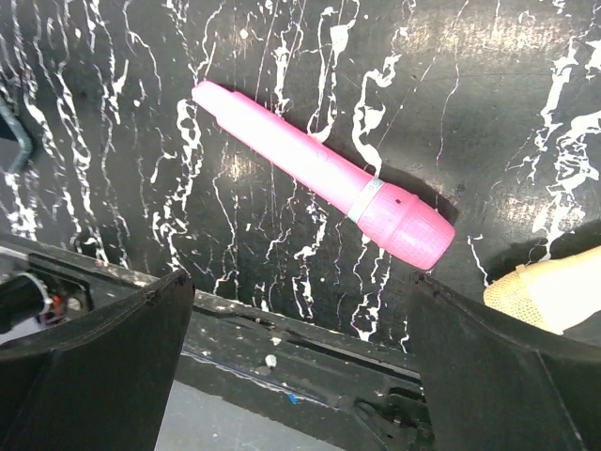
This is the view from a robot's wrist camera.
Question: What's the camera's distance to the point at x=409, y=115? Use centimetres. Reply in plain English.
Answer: The distance from the camera to the point at x=409, y=115 is 26.5cm.

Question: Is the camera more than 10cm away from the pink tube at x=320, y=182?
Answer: yes

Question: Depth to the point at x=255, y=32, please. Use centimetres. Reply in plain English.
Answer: From the viewpoint of this photo, the point at x=255, y=32 is 28.9cm away.

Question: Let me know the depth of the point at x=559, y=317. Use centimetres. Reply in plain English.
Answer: In this image, the depth of the point at x=559, y=317 is roughly 22.5cm.

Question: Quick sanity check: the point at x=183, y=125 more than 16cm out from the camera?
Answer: yes

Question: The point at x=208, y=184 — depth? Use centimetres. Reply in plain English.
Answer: From the viewpoint of this photo, the point at x=208, y=184 is 35.7cm away.

